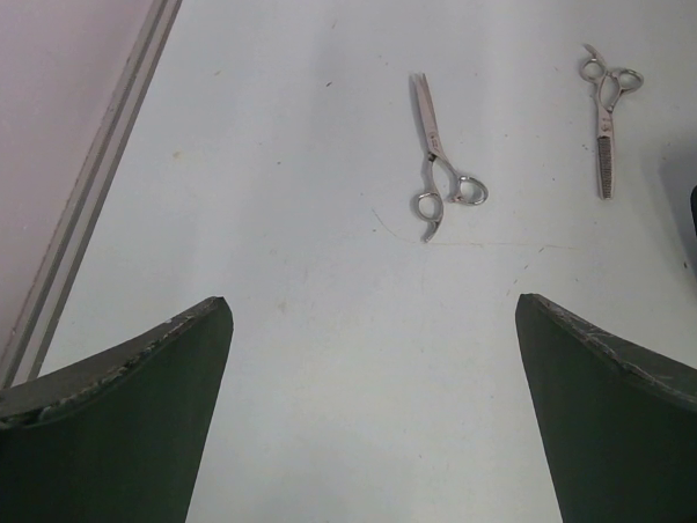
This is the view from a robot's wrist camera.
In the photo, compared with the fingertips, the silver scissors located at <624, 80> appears higher.
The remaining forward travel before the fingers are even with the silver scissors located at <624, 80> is 32.8 cm.
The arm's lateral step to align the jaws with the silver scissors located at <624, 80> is 23.0 cm to the right.
